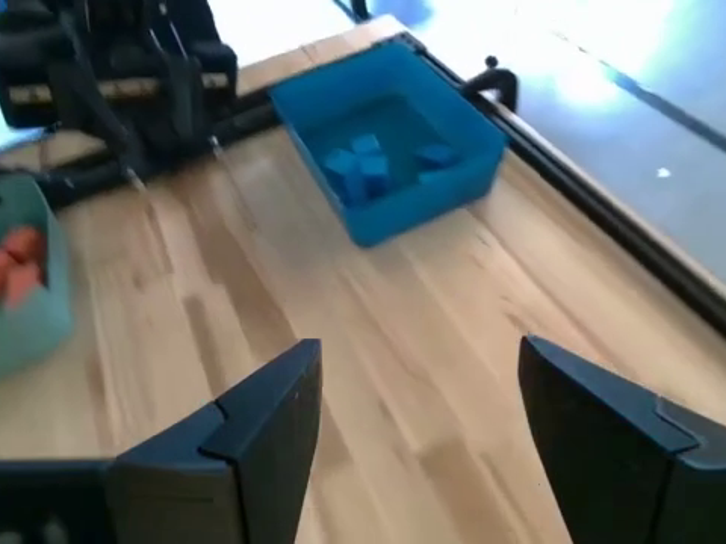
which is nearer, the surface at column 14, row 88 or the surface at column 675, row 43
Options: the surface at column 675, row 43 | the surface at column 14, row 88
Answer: the surface at column 14, row 88
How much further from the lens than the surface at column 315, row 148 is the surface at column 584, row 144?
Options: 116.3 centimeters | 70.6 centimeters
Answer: 116.3 centimeters
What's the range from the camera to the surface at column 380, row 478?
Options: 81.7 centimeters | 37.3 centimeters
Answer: 37.3 centimeters
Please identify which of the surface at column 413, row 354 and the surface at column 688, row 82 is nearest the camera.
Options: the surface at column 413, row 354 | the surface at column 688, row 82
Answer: the surface at column 413, row 354
